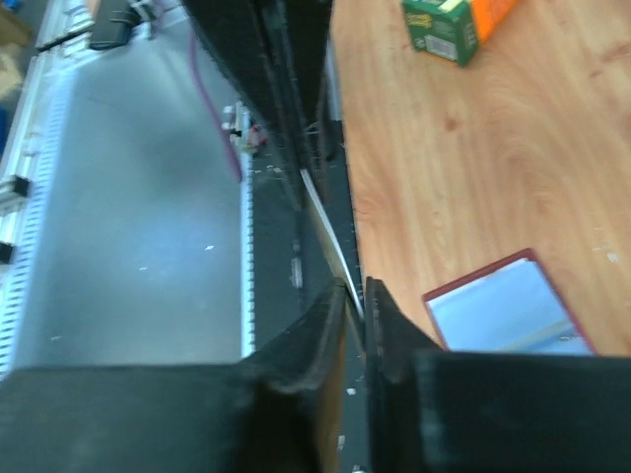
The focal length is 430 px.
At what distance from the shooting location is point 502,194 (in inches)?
15.06

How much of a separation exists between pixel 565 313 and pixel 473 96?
238 mm

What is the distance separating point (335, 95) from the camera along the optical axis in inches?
20.25

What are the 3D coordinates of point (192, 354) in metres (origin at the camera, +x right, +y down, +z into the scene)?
(-0.127, 0.123, 0.459)

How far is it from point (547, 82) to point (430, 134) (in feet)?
0.407

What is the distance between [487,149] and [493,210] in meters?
0.066

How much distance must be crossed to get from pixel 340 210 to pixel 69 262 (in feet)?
1.263

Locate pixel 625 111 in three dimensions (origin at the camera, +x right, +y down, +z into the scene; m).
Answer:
(0.281, -0.113, 0.361)

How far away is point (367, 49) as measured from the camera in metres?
0.521

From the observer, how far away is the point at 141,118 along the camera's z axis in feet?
2.136

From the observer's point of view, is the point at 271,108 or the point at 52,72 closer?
the point at 271,108

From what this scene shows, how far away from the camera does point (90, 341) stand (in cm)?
52.7

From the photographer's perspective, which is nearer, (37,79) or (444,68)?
(444,68)

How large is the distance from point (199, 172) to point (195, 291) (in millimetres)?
158

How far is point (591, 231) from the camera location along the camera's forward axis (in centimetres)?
33.8

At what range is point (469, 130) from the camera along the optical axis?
42.1 cm

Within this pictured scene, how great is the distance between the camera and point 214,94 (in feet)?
1.974

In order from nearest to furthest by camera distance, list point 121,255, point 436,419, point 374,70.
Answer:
point 436,419 < point 374,70 < point 121,255

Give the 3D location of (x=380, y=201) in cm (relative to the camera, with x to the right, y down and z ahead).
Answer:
(6.7, -3.6, 43.5)

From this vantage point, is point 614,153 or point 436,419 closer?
point 436,419

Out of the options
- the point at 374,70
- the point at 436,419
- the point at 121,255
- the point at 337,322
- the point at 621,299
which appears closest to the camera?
the point at 436,419

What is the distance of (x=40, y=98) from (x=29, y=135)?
0.082m

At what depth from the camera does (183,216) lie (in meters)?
0.539
